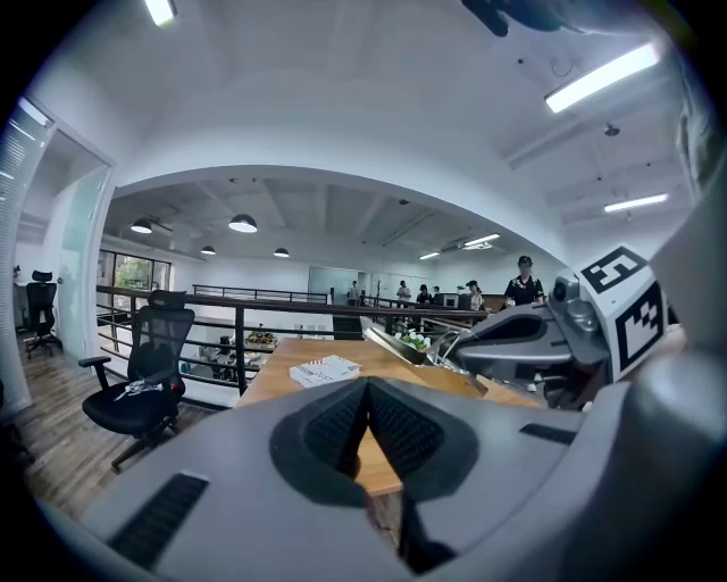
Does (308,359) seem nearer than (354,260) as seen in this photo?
Yes

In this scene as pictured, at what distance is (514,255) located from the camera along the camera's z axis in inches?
164.17

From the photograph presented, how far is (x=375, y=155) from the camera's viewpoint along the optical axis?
136.5 centimetres

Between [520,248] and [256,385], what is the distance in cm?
638.4

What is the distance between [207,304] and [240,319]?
0.318m

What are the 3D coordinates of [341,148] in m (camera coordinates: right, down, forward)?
(-0.193, -1.297, 1.291)

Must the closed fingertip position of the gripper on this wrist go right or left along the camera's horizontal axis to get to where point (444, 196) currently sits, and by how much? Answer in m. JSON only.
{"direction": "right", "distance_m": 0.833}

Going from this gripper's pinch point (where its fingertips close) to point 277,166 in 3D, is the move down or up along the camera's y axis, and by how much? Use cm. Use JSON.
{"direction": "up", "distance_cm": 110.7}

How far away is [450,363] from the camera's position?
0.144 metres

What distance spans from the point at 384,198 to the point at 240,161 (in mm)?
3436

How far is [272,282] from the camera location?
18.630 feet

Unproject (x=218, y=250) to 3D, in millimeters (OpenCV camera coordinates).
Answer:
(-5157, -1448, 5022)

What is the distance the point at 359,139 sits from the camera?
1334mm

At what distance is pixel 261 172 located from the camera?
1.228 meters

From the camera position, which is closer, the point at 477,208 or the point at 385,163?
the point at 385,163

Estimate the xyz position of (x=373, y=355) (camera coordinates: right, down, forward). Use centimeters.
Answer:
(5.8, 35.3, 90.8)

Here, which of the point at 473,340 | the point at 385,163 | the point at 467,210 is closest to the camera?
the point at 473,340

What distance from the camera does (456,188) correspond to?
158.2 cm

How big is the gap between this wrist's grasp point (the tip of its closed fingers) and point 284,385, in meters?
0.579

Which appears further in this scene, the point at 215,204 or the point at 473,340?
the point at 215,204

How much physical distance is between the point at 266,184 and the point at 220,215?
2436 millimetres

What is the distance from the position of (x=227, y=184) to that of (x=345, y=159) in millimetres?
3713

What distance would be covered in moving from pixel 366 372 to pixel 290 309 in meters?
0.824

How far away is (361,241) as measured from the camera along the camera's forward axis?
6.241 m

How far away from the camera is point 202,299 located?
1095mm

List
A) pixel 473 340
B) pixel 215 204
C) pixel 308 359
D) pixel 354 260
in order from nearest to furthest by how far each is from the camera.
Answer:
pixel 473 340, pixel 308 359, pixel 215 204, pixel 354 260

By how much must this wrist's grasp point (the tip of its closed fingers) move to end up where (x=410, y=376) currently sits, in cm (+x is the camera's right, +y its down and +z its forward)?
(19.6, 31.2, 56.2)
